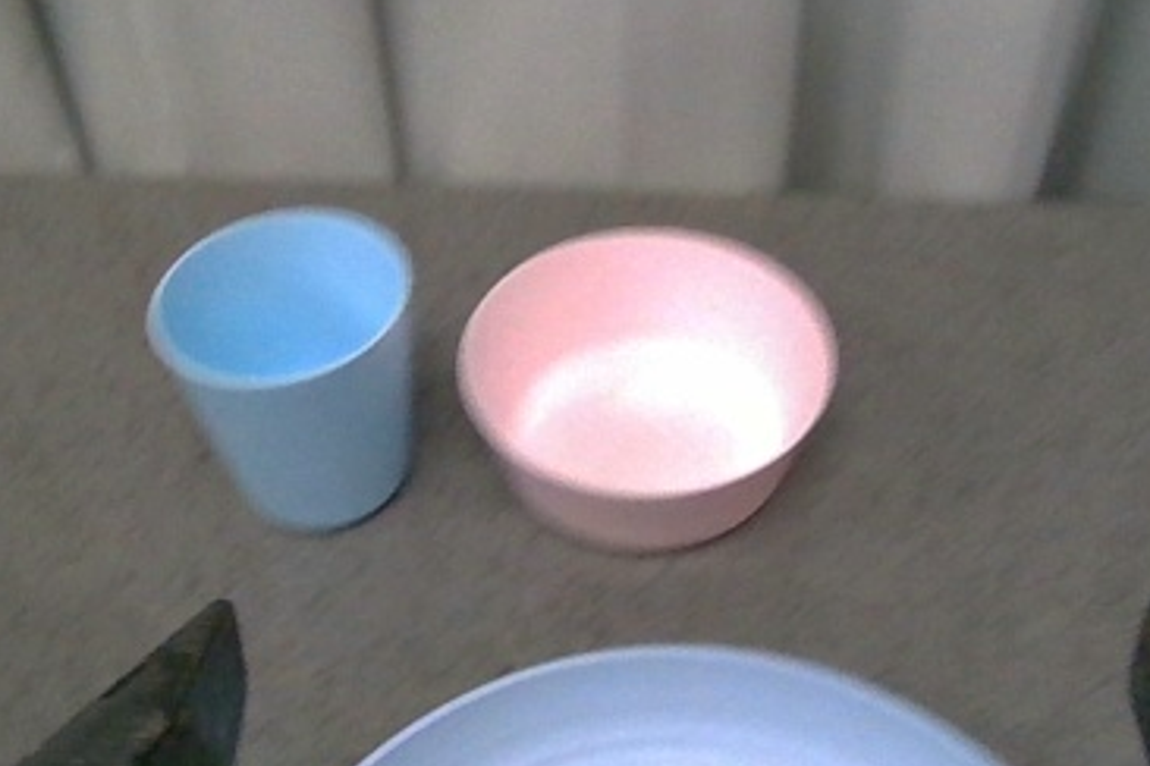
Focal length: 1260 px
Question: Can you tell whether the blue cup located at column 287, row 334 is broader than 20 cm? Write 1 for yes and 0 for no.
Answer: 0

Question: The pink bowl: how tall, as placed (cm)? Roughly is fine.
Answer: 5

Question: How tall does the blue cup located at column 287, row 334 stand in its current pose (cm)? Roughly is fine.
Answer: 9

